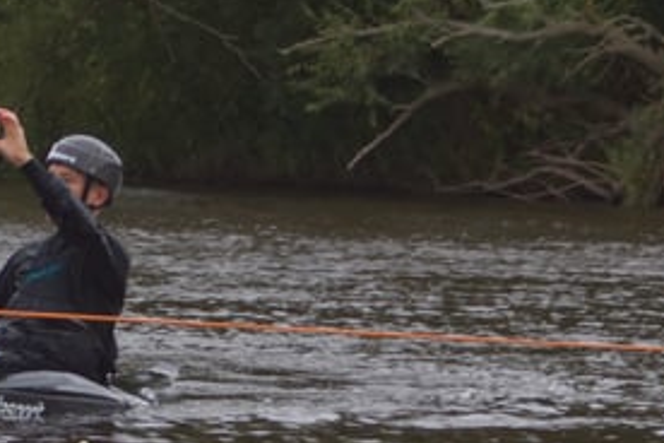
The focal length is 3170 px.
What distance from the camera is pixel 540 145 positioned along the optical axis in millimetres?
43618

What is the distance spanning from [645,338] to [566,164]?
70.3 ft

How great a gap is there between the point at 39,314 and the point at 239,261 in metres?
13.0

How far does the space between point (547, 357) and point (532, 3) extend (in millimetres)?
20034

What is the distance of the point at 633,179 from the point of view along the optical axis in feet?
132

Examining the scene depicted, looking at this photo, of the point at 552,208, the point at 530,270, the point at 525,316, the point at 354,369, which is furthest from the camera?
the point at 552,208

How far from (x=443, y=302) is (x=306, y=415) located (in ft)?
24.8

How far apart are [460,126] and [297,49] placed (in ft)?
16.0

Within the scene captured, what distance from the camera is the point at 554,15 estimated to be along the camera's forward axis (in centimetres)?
4015

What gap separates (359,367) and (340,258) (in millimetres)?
10080

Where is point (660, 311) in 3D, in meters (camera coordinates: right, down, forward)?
(2.39, 0.66, 23.23)

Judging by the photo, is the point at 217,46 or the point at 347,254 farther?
the point at 217,46

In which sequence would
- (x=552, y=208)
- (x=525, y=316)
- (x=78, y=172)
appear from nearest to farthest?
(x=78, y=172) < (x=525, y=316) < (x=552, y=208)

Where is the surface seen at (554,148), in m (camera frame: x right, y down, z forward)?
(3.02, -1.00, 43.25)

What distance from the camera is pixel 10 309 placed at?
1593 centimetres

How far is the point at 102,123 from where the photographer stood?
47.7m

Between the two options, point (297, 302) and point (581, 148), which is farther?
point (581, 148)

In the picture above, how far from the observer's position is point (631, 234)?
110 feet

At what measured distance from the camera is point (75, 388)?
51.3ft

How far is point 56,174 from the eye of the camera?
15479 mm

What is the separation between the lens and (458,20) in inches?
1611

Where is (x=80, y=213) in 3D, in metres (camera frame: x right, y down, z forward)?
(-1.21, -0.04, 15.20)

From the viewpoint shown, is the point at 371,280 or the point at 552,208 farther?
the point at 552,208
